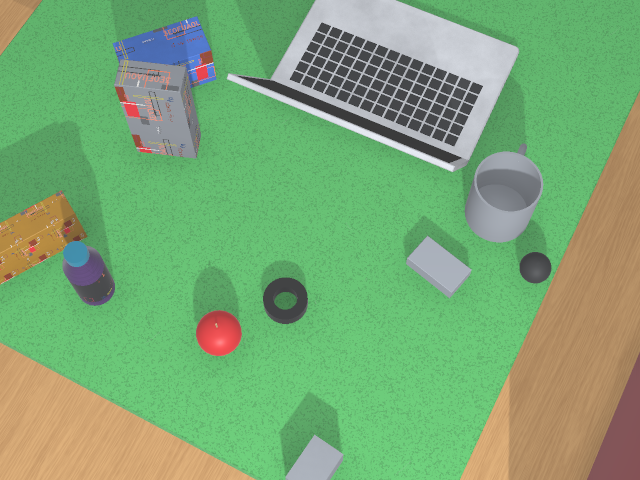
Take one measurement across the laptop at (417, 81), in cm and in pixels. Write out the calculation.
Real size ≈ 31.6 cm
Opposite edges: (297, 32), (491, 112)
Apparent size = √((491 - 297)² + (112 - 32)²) = 210 px
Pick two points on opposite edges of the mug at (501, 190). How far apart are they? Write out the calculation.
Real size ≈ 9.2 cm
Opposite edges: (473, 182), (537, 202)
Apparent size = √((537 - 473)² + (202 - 182)²) = 67 px
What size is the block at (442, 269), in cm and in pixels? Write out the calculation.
Real size ≈ 7.7 cm
Opposite edges: (416, 249), (461, 284)
Apparent size = √((461 - 416)² + (284 - 249)²) = 57 px
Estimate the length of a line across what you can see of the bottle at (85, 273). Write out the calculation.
Real size ≈ 4.8 cm
Opposite edges: (71, 282), (103, 262)
Apparent size = √((103 - 71)² + (282 - 262)²) = 38 px
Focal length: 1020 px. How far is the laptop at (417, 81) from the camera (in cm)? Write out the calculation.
Distance = focal length × real size / apparent size = 1020 × 31.6 / 210 = 153.5 cm
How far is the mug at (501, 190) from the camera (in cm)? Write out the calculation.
Distance = focal length × real size / apparent size = 1020 × 9.2 / 67 = 140.1 cm
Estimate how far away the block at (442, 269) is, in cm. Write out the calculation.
Distance = focal length × real size / apparent size = 1020 × 7.7 / 57 = 137.8 cm
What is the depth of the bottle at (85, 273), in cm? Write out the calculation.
Distance = focal length × real size / apparent size = 1020 × 4.8 / 38 = 128.8 cm
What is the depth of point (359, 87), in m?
1.498
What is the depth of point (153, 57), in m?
1.442
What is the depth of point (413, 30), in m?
1.538
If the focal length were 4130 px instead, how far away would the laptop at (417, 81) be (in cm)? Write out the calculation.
Distance = focal length × real size / apparent size = 4130 × 31.6 / 210 = 621.5 cm
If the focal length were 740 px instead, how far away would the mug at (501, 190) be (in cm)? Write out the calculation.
Distance = focal length × real size / apparent size = 740 × 9.2 / 67 = 101.6 cm
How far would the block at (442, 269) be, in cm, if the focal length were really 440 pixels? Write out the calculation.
Distance = focal length × real size / apparent size = 440 × 7.7 / 57 = 59.4 cm
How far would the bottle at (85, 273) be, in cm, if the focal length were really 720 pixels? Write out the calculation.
Distance = focal length × real size / apparent size = 720 × 4.8 / 38 = 90.9 cm
